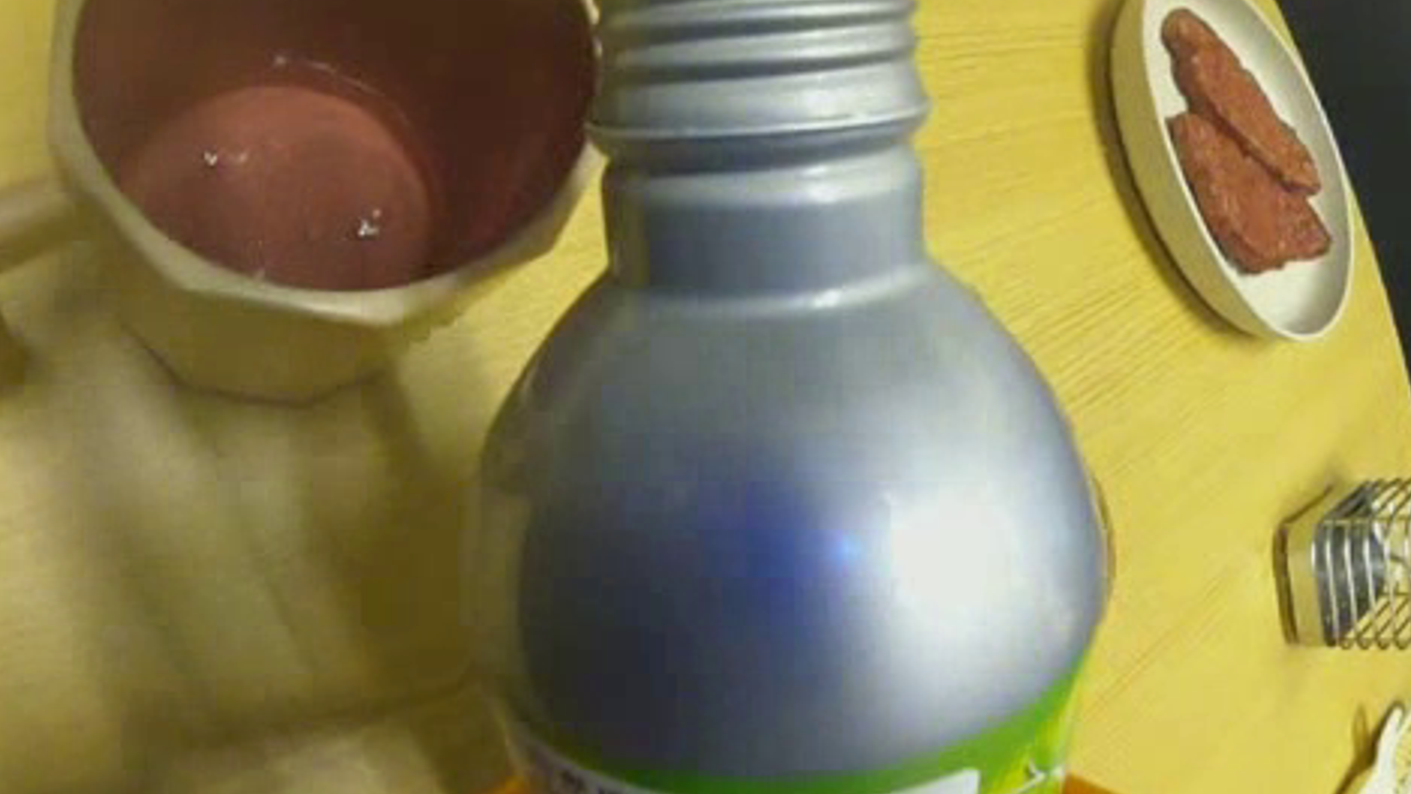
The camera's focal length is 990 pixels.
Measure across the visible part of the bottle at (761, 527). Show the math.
True size ≈ 5.5 cm
Edges: (484, 618), (1071, 426)
Size in the image = sqrt((1071 - 484)^2 + (618 - 426)^2) = 618 px
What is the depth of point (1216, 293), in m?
0.38
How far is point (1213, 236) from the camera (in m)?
0.39
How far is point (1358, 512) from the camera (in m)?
0.40
